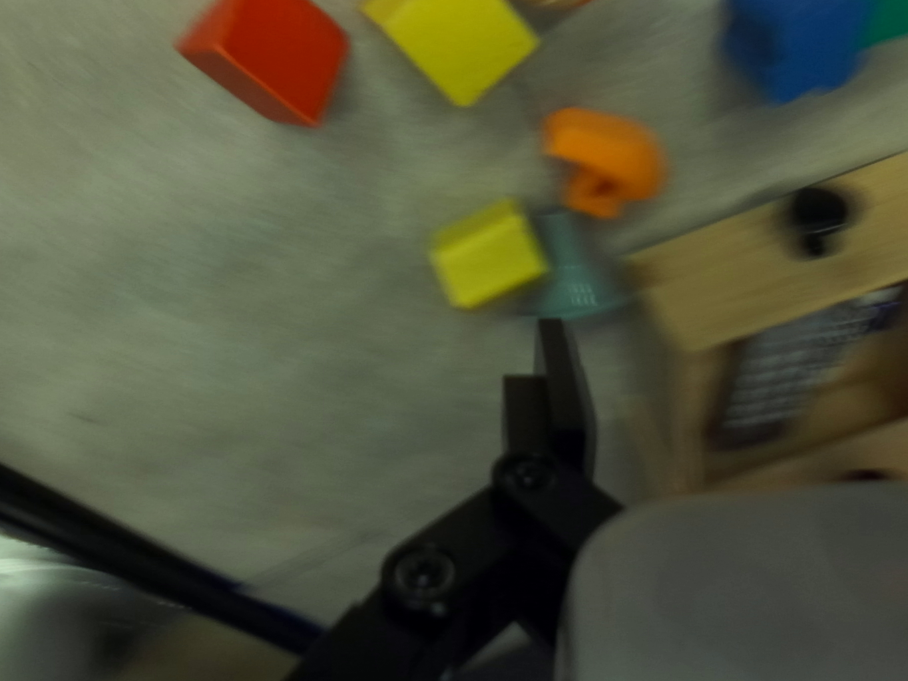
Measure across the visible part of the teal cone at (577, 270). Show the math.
Physical span ≈ 4.2 cm
Opposite edges: (577, 223), (578, 318)
Span in the image = √((578 − 577)² + (318 − 223)²) = 95 px
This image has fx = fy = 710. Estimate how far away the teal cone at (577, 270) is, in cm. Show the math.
Depth = focal length × physical span ÷ span in the image = 710 × 4.2 ÷ 95 = 31.4 cm
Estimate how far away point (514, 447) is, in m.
0.115
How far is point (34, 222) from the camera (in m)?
0.268
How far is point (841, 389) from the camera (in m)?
0.444
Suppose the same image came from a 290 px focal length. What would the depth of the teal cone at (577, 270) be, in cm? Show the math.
Depth = focal length × physical span ÷ span in the image = 290 × 4.2 ÷ 95 = 12.8 cm
